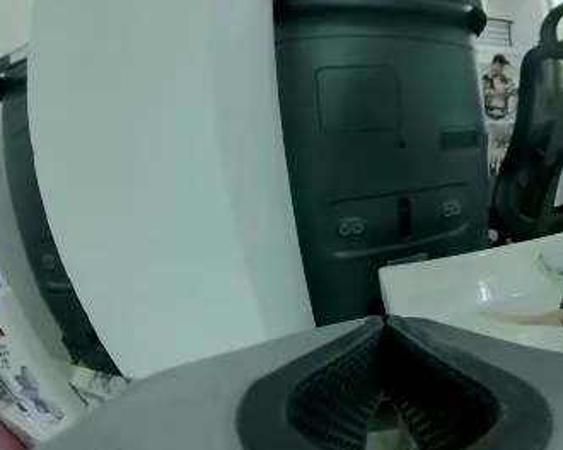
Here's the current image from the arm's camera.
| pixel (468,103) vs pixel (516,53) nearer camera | Pixel (468,103) |
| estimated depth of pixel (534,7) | 2.531 m |
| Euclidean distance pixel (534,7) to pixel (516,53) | 1.232 m |
